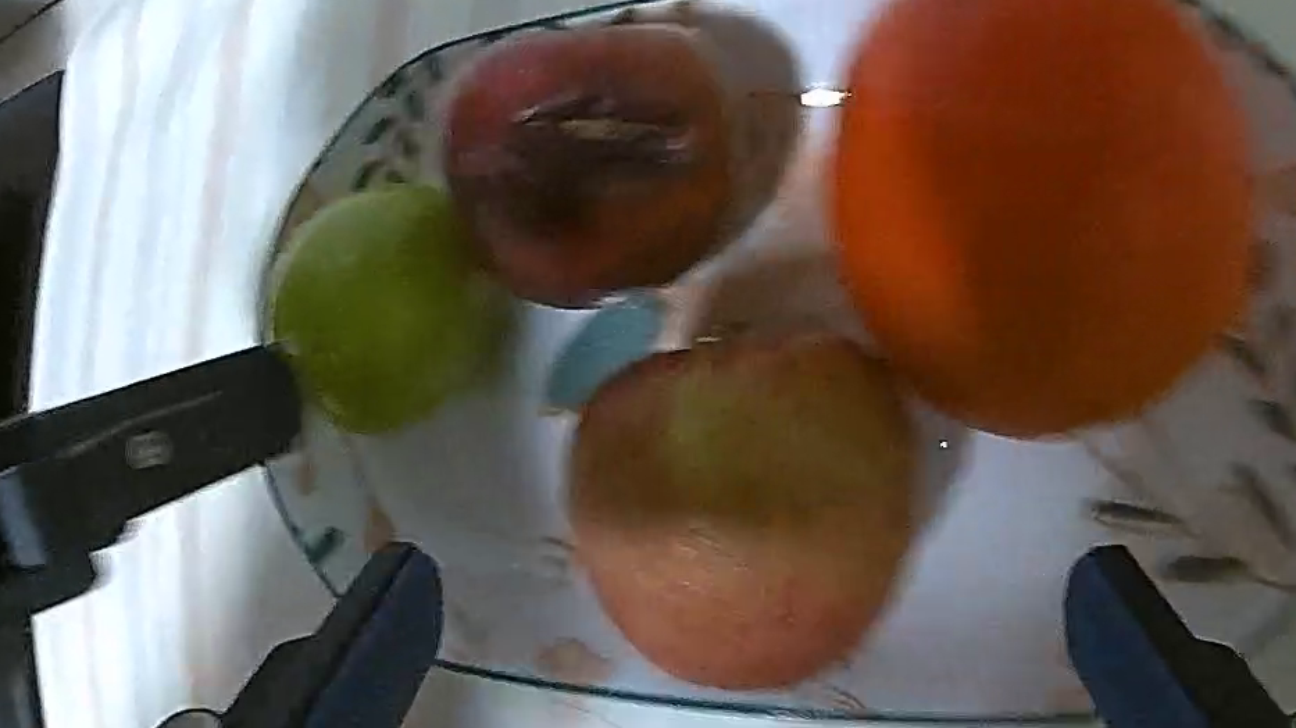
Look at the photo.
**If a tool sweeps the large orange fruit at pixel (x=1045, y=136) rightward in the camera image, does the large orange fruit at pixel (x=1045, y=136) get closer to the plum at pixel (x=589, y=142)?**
no

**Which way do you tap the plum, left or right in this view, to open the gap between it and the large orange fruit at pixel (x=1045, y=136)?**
left

